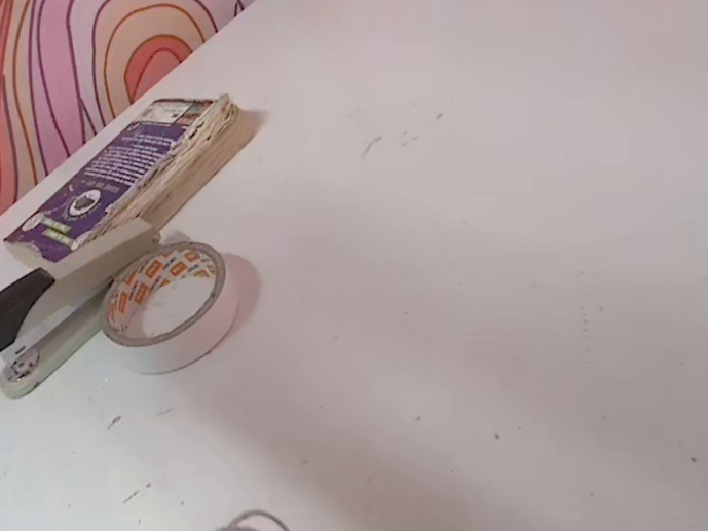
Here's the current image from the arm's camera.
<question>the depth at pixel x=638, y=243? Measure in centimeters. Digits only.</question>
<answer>40.5</answer>
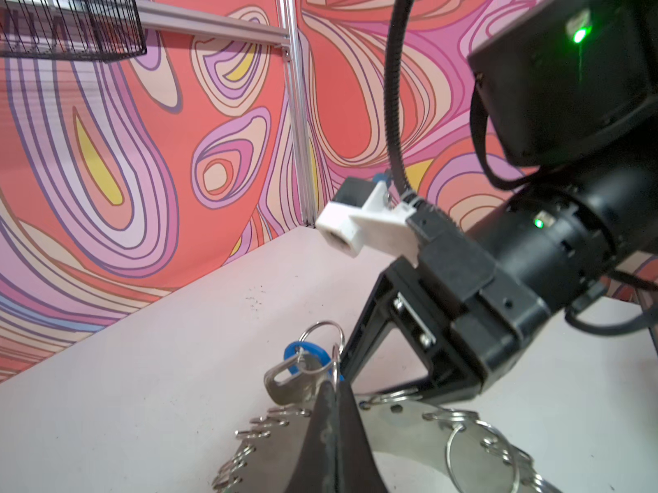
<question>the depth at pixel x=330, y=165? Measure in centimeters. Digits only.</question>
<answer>76.9</answer>
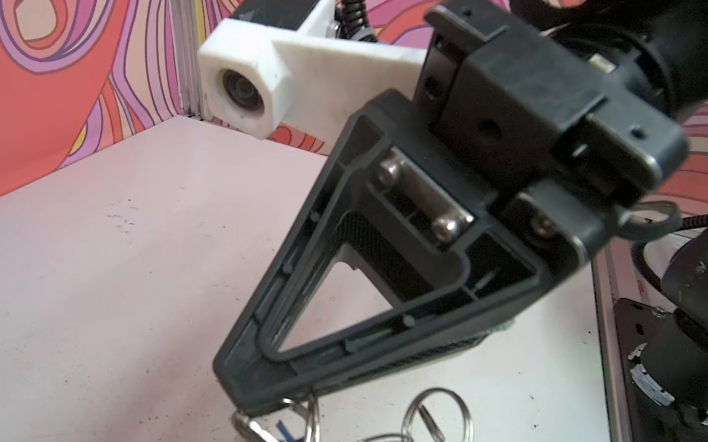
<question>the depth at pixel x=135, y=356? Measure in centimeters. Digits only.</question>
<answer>31.6</answer>
